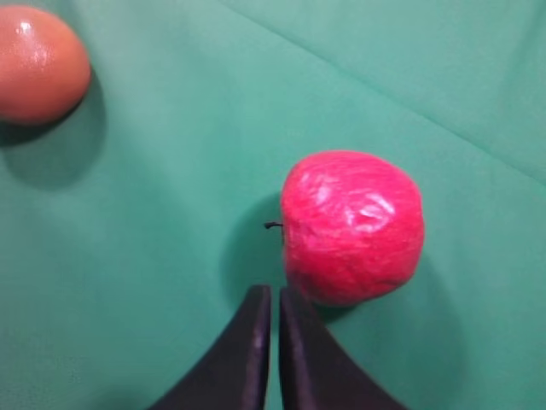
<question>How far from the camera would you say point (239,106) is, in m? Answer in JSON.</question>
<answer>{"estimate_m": 0.285}</answer>
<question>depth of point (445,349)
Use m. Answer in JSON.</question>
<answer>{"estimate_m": 0.237}</answer>
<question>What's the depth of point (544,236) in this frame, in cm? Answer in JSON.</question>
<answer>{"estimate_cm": 24.8}</answer>
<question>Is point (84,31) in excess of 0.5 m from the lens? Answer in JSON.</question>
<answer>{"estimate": false}</answer>
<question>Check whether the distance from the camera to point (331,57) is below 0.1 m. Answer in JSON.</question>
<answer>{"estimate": false}</answer>
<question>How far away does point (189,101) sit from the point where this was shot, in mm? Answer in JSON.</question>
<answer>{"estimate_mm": 289}</answer>
